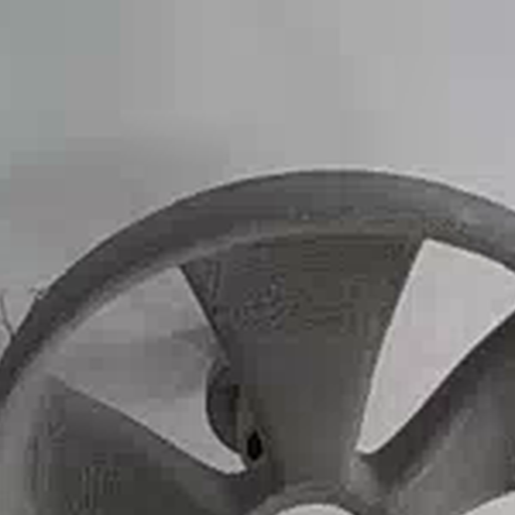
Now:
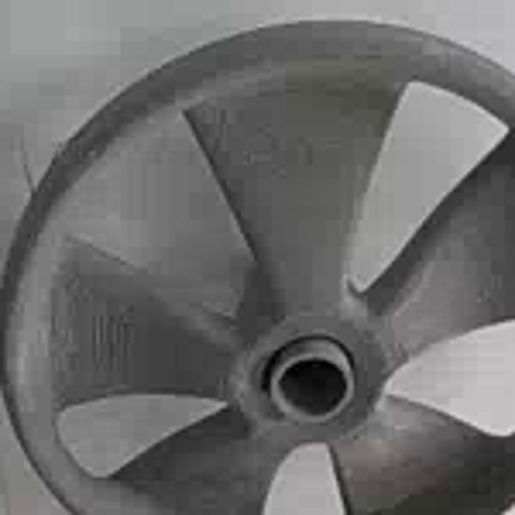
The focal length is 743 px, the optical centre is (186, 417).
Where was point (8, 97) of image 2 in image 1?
out of view
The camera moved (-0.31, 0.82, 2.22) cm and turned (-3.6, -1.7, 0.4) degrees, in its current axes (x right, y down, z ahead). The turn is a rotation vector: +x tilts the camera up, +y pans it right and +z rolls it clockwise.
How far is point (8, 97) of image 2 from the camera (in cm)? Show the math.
In image 1: out of view, so can't triangulate
Depth by eye ~ 37.4 cm
